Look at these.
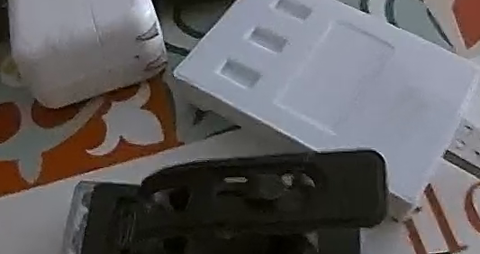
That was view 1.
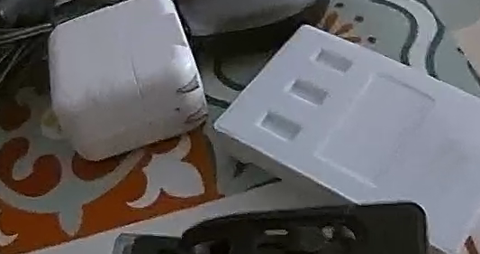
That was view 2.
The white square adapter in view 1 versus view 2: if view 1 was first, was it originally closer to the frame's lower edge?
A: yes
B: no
B
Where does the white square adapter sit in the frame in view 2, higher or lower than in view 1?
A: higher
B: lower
B
